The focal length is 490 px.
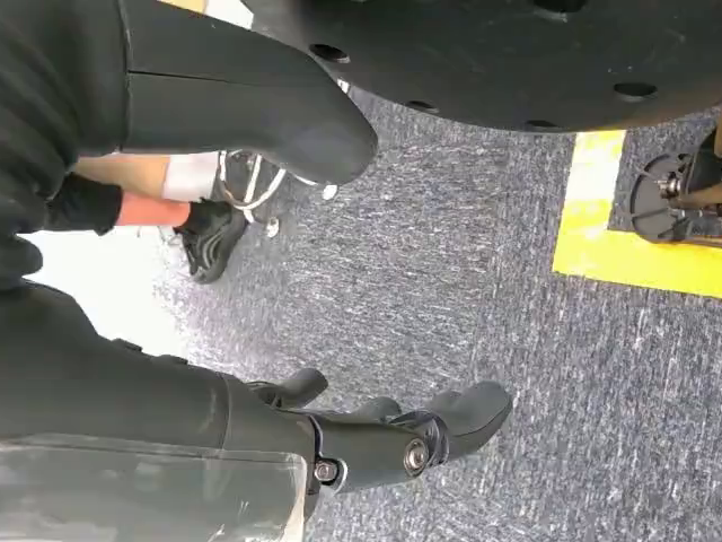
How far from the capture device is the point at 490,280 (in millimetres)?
678

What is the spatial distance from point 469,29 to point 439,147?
2.319 ft

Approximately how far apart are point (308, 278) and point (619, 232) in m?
0.584

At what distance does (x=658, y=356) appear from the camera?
51.6 centimetres

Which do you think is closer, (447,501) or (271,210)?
(447,501)

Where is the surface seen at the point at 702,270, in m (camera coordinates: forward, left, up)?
(0.494, -0.357, 0.001)

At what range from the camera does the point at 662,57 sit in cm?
7.6

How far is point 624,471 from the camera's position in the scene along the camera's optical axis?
0.528 meters

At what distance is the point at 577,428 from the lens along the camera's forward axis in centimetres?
57.1

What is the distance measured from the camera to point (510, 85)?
9.8 cm

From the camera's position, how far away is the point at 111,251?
1.790 m

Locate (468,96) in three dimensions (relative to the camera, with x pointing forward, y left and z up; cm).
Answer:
(11.1, -2.5, 4.0)

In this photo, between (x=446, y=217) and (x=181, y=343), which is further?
(x=181, y=343)

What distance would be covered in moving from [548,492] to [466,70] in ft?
2.035

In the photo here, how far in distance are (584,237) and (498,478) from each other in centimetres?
33.4

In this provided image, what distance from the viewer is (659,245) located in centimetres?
52.6

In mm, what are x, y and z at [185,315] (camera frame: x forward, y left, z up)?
(1347, 477, -122)

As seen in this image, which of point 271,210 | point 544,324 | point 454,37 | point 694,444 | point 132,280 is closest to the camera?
point 454,37

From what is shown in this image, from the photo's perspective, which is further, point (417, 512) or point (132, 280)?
point (132, 280)

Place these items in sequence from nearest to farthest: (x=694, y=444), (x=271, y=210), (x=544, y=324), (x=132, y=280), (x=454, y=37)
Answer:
(x=454, y=37) → (x=694, y=444) → (x=544, y=324) → (x=271, y=210) → (x=132, y=280)

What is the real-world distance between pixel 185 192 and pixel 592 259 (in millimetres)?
1003

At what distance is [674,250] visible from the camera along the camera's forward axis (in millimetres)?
514

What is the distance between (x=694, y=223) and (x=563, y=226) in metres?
0.147
